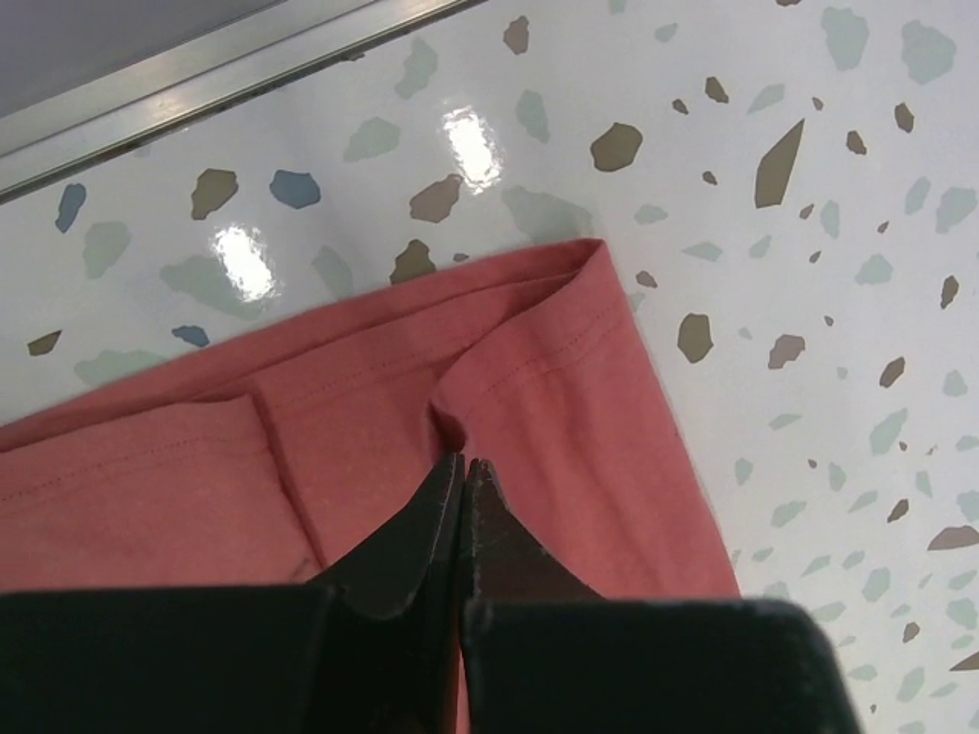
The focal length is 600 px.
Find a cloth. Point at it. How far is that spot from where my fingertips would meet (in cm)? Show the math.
Where the fingertips would meet: at (466, 470), depth ≈ 14.8 cm
Cloth: at (247, 459), depth ≈ 20.7 cm
Forward = object depth - fingertip depth = 20.7 - 14.8 = 5.9 cm
Right of the fingertips ≈ -8.0 cm
Down from the fingertips ≈ 0.6 cm
Straight-line distance = sqrt(forward^2 + right^2 + down^2) = sqrt(5.9^2 + (-8.0)^2 + 0.6^2) = 10.0 cm
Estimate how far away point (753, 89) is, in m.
0.206
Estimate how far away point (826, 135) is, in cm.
21.3
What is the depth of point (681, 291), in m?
0.221
